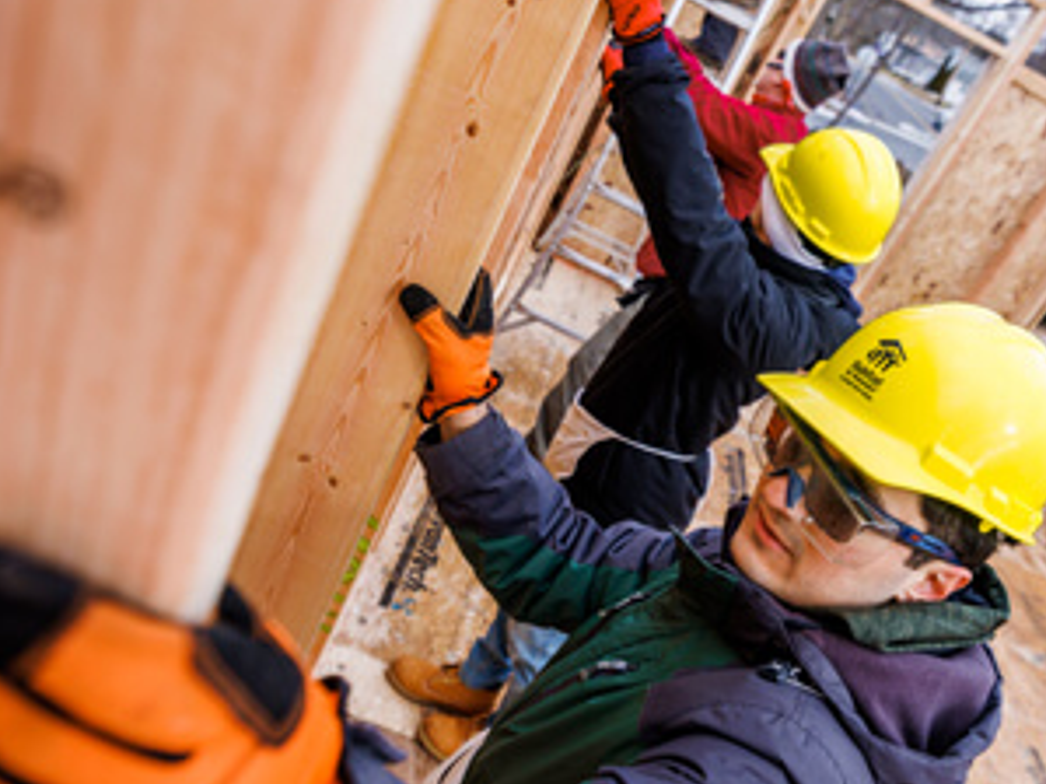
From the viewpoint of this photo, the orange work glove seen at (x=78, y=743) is 33.2 cm away.
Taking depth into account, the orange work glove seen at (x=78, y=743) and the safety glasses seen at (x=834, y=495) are 56.5 cm apart.
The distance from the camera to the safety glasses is 77.5 cm.
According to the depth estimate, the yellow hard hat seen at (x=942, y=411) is 81.9 cm from the camera.
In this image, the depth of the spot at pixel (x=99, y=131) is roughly 27.4 cm.
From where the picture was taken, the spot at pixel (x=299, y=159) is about 28.6 cm away.
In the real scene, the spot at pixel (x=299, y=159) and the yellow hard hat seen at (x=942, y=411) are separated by 64.5 cm, point to point.
